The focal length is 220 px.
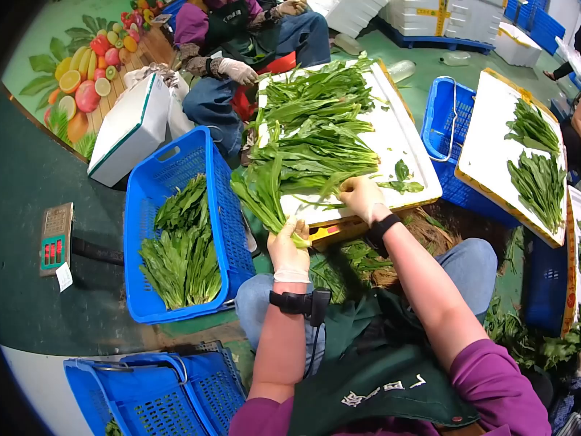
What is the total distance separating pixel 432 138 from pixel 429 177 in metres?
0.554

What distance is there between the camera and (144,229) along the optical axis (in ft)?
2.449

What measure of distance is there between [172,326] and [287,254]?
0.888 metres

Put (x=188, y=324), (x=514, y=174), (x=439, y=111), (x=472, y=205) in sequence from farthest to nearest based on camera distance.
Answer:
(x=188, y=324) > (x=439, y=111) > (x=472, y=205) > (x=514, y=174)

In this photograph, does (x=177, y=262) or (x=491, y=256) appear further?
(x=177, y=262)

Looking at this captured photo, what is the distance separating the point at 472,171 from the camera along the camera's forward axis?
0.428 metres

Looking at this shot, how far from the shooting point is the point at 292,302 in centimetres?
35.6

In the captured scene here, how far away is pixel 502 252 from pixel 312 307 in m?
0.901

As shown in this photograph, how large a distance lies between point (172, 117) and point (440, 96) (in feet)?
4.364

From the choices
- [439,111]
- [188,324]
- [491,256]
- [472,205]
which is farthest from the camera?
[188,324]

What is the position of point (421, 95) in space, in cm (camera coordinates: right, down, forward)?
(78.2, -75.5, 104.0)

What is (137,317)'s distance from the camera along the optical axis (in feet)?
1.727

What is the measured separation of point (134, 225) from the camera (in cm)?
70.6

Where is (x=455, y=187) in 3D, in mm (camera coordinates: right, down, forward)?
(571, -106, 621)

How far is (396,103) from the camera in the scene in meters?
0.565

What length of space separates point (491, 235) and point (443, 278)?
2.003ft

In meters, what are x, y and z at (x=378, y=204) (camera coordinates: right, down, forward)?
(0.162, -0.025, 0.388)

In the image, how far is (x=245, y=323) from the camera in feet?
1.335

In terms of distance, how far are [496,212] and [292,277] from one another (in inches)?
34.39

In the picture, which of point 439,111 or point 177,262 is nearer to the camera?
point 177,262

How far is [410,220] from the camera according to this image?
0.707 meters

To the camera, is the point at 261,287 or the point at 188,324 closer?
the point at 261,287

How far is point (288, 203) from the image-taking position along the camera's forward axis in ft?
1.745
